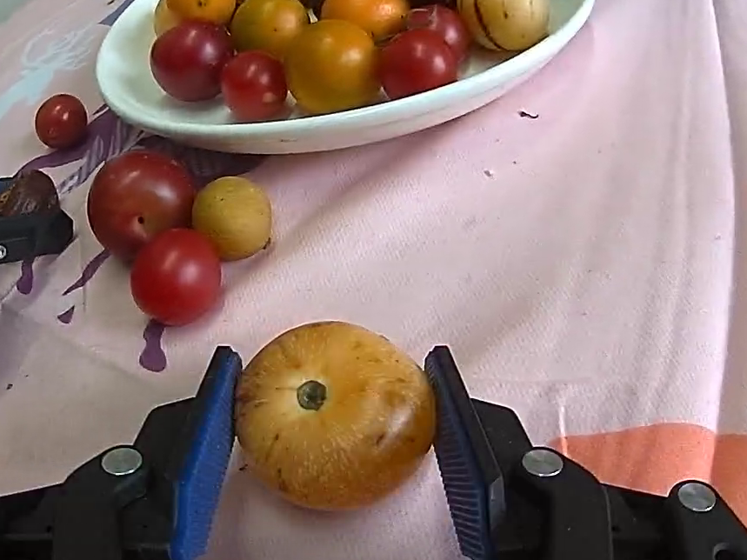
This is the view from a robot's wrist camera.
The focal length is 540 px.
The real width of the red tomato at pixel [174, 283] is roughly 30 millimeters.
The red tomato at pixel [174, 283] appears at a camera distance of 155 millimeters.
